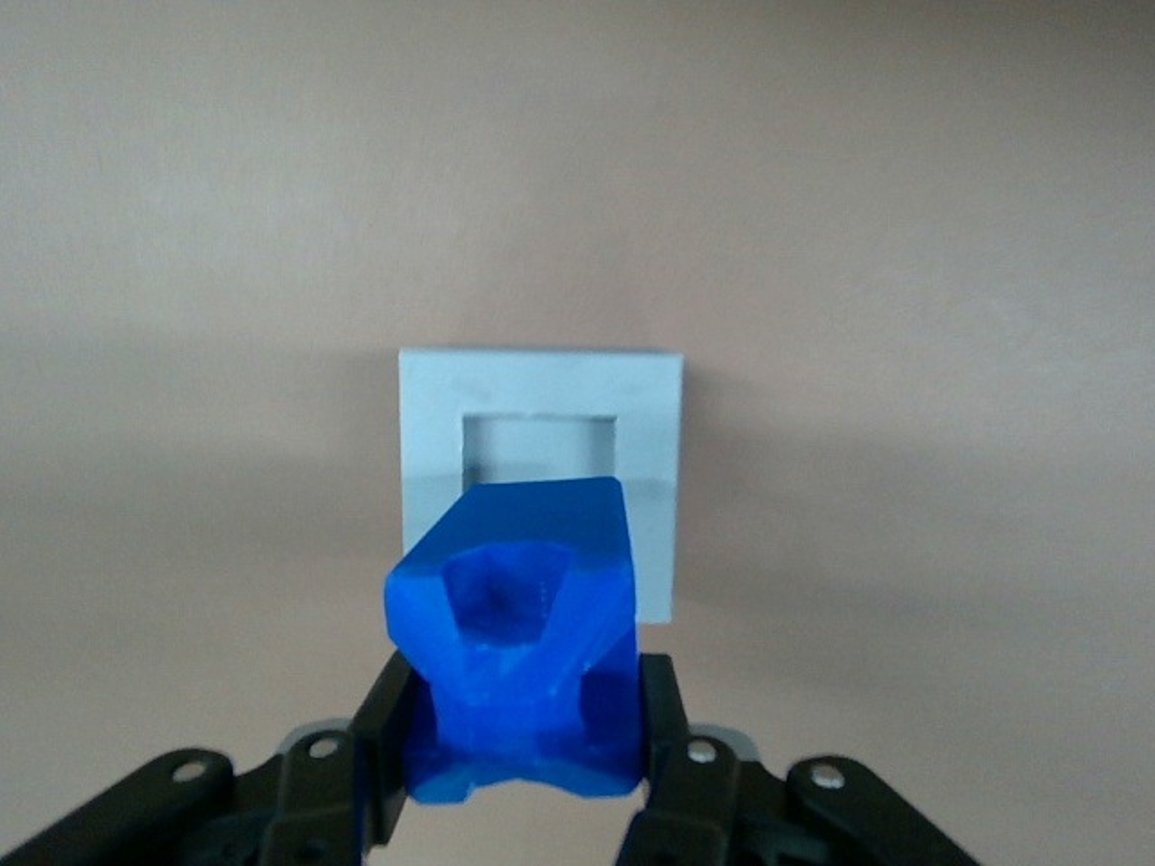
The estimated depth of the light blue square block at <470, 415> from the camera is 9.0 in.
